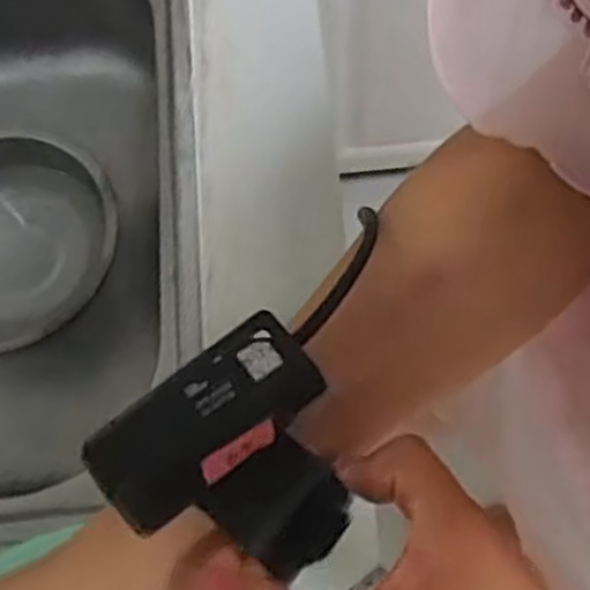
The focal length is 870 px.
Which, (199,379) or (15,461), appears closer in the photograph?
(199,379)

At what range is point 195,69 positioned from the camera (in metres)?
0.686

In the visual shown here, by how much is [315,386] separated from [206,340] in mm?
371

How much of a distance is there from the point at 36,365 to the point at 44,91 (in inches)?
10.61

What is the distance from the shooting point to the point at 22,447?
0.802m

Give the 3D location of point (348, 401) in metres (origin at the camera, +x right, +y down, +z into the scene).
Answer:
(0.019, 0.036, 0.307)

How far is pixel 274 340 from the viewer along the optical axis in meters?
0.270

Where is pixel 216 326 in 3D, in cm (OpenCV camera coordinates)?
(-5.6, 2.1, 63.6)

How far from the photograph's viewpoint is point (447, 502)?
27.4 cm

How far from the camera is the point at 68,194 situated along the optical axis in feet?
2.741

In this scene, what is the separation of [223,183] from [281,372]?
15.42 inches

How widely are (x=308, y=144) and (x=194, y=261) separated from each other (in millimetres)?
121

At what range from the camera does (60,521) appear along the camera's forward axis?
22.99 inches

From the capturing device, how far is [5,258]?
2.731 ft

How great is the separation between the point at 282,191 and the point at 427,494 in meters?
0.389

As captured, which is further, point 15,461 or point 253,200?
point 15,461

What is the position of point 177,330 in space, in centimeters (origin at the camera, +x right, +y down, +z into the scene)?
(-8.5, 2.5, 64.5)

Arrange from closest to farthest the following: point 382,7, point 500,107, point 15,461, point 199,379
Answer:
1. point 199,379
2. point 500,107
3. point 15,461
4. point 382,7

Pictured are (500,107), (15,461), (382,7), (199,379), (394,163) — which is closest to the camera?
(199,379)

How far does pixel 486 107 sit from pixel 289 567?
16.7cm

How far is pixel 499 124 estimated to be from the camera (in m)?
0.299

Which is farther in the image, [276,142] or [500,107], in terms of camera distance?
[276,142]

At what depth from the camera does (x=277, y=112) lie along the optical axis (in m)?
0.634
